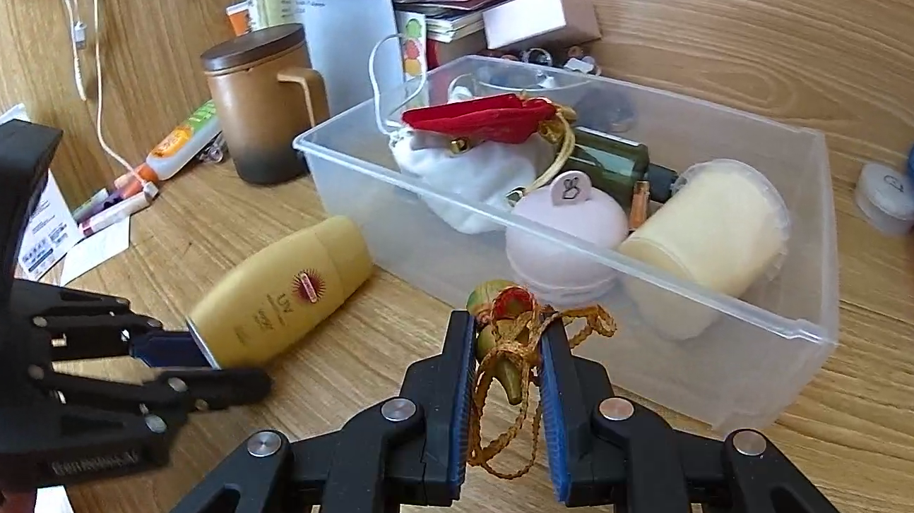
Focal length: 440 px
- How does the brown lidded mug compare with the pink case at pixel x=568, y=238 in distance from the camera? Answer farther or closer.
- farther
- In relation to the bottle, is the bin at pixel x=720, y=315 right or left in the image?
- right
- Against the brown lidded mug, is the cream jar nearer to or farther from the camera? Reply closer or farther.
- closer
